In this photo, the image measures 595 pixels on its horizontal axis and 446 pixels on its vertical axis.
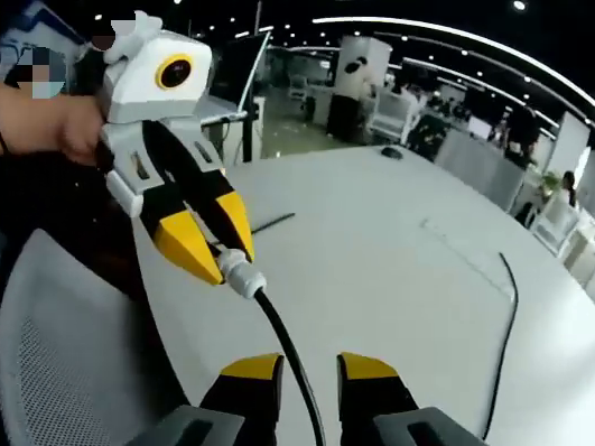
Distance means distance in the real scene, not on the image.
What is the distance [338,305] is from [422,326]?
13.9 centimetres

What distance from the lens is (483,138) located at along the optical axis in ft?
8.028

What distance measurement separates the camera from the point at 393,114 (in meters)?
2.415

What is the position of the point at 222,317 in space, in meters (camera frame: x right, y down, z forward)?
(-0.099, 0.122, 0.282)

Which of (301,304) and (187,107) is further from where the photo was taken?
(301,304)

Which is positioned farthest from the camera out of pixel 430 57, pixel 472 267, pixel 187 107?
pixel 430 57

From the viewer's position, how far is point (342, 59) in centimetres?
410.8

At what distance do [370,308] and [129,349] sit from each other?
0.349m

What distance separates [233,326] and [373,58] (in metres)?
5.208

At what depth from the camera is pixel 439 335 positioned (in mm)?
286

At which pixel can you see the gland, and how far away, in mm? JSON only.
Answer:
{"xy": [243, 279], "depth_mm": 129}

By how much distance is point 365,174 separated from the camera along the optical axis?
0.723 meters

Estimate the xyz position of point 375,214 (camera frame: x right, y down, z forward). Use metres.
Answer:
(0.183, -0.021, 0.533)

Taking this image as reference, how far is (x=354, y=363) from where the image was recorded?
0.085 meters

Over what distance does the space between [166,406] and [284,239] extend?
1.079ft

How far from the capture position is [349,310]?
0.316 meters

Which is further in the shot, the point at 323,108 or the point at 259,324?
the point at 323,108

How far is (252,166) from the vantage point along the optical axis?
2.159ft

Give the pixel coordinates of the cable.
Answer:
(288,354)
